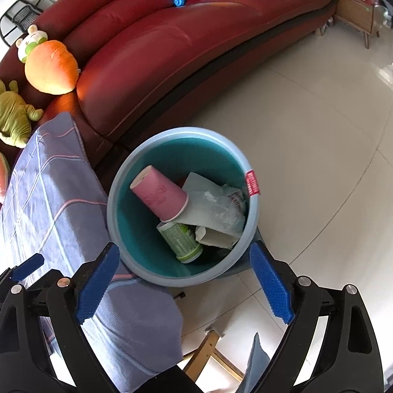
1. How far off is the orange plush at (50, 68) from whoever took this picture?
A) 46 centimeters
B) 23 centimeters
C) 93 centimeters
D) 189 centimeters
A
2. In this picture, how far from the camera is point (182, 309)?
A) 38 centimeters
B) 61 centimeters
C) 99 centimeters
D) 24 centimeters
B
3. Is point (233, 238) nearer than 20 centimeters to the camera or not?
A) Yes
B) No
B
